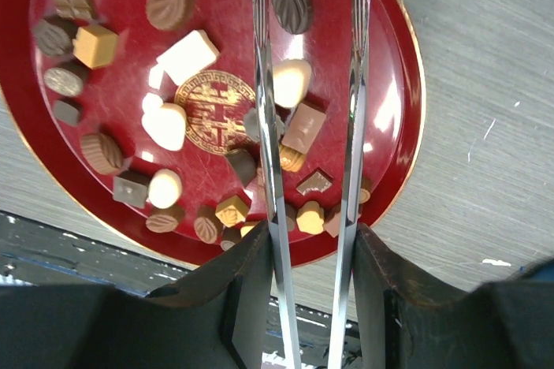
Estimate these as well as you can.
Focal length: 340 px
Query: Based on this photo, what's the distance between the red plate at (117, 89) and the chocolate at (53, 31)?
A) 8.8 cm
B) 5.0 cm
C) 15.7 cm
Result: B)
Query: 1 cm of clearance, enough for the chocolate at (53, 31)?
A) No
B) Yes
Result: A)
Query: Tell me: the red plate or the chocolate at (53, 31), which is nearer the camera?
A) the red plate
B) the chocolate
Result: B)
